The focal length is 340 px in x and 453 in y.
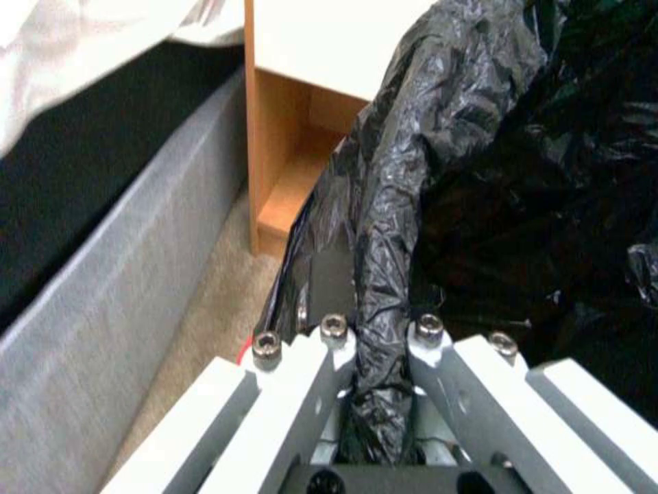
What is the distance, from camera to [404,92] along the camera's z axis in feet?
0.41

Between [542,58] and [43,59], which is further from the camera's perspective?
[43,59]

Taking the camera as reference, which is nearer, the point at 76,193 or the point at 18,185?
the point at 18,185

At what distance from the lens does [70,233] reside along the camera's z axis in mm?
349

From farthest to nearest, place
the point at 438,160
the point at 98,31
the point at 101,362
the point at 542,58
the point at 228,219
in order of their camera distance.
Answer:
the point at 228,219 → the point at 101,362 → the point at 98,31 → the point at 542,58 → the point at 438,160

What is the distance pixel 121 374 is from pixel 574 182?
465 millimetres

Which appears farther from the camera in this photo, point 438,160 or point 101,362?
point 101,362

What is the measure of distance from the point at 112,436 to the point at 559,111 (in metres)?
0.49

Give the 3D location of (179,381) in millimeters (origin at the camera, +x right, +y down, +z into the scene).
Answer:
(-220, 147, 484)

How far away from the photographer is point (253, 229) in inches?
24.23

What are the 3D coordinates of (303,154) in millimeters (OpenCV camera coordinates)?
(-61, -155, 748)

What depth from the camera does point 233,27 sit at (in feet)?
1.57

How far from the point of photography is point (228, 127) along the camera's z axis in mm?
605

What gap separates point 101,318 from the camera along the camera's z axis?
35.1 centimetres

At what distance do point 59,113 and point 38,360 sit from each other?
0.554ft

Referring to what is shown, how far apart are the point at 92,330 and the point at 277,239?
12.86 inches

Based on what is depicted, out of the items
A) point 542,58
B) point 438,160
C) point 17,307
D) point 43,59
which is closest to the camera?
point 438,160

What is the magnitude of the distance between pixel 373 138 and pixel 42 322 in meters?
0.35

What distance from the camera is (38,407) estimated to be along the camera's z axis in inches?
11.55

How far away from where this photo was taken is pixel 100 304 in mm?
346

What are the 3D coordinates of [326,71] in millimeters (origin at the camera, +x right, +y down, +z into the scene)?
(-5, -165, 421)

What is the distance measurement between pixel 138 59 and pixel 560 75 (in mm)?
415

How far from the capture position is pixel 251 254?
64.4 cm
